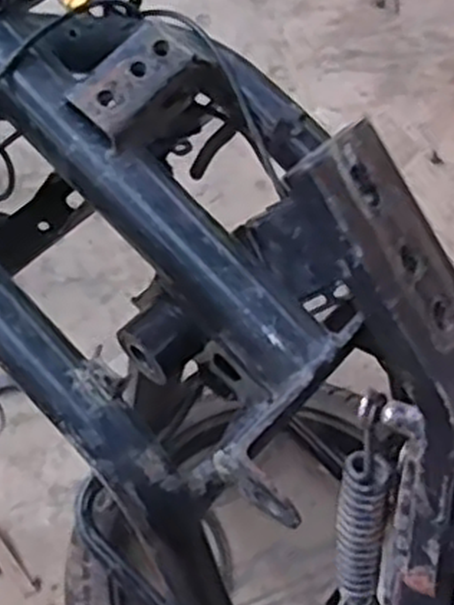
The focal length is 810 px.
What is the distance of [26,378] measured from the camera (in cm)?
38.1

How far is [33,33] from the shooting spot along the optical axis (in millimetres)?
425

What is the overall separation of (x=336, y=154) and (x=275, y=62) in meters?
0.993

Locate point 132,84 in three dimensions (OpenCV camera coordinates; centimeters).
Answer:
(-4.7, -10.9, 40.1)

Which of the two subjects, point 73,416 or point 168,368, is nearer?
point 73,416

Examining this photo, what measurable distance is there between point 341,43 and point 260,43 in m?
0.126

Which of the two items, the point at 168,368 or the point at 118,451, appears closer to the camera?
the point at 118,451

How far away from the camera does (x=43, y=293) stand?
95.2cm

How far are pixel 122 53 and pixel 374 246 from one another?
25.9cm

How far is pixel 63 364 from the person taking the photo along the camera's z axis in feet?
1.253

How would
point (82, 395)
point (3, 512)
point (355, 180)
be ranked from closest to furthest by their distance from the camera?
1. point (355, 180)
2. point (82, 395)
3. point (3, 512)

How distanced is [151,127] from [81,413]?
17.4cm

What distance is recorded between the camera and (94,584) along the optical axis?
2.326 ft

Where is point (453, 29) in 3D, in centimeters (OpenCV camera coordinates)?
(33.8, -40.8, 119.7)

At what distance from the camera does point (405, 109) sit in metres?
1.046

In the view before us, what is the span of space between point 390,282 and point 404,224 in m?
0.020

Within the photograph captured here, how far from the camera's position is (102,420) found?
1.240 ft

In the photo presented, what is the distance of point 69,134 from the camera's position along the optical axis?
16.39 inches

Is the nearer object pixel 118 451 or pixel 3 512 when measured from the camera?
pixel 118 451

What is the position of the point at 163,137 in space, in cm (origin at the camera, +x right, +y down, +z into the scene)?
(-3.6, -9.4, 46.1)

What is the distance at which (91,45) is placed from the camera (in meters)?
0.434

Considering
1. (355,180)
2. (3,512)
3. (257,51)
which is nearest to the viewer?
(355,180)
